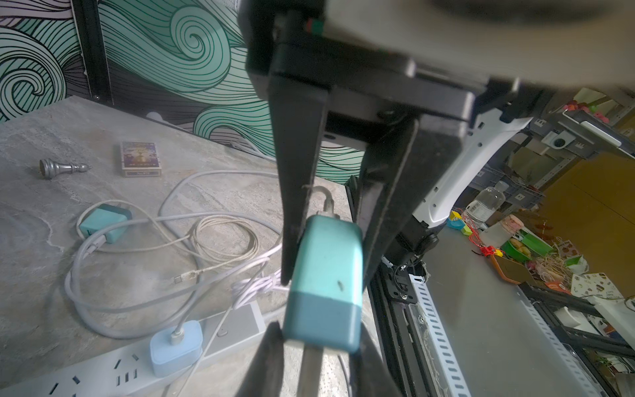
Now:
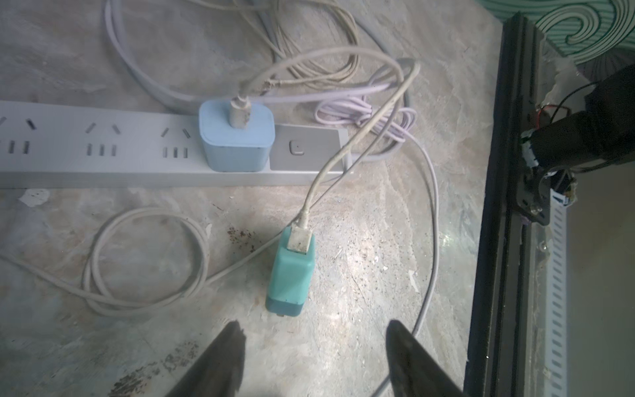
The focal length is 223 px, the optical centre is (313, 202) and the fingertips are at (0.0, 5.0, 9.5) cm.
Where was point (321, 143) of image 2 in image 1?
[239, 319]
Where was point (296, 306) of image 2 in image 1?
out of view
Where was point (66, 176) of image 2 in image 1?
out of view
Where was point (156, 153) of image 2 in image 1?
[111, 384]
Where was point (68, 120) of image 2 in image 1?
[34, 391]
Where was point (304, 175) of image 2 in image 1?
[231, 348]
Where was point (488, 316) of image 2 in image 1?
out of view
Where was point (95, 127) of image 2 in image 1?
[58, 386]
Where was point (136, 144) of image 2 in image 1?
[93, 385]
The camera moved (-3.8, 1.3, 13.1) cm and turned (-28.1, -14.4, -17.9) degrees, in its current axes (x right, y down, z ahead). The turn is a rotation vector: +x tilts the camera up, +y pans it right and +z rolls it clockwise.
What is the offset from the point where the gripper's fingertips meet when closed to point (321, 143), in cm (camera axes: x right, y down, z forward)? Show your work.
In image 1: (239, 319)
Lens distortion: small, but non-square pixels can throw off triangulation
Depth by eye ≈ 19.9 cm
Right of the camera ≈ 0.7 cm
Down from the camera ≈ -4.9 cm
Offset = (right, down, depth) - fingertips = (0.7, -4.9, 19.9) - (0.0, 5.0, 9.5) = (0.7, -9.9, 10.4) cm
Between the fingers? no
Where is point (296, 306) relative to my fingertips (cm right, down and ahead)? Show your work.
In image 1: out of view, so can't triangulate
Depth by eye ≈ 14.7 cm
Right of the camera ≈ -1.1 cm
Down from the camera ≈ 6.4 cm
Offset = (right, down, depth) - fingertips = (-1.1, 6.4, 14.7) - (0.0, 5.0, 9.5) = (-1.1, 1.4, 5.2) cm
Between the fingers? no
